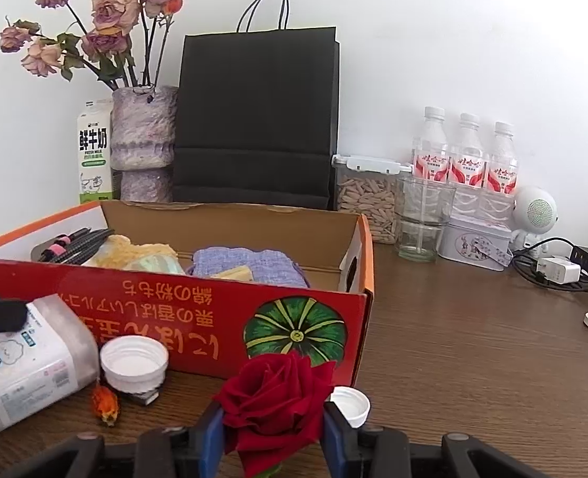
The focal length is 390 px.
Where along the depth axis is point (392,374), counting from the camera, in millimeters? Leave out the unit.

254

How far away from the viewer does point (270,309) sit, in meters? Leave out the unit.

0.212

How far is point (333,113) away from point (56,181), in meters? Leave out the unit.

0.654

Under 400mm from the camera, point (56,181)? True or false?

false

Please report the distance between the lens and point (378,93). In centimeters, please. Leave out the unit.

63.3

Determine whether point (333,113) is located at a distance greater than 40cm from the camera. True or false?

true

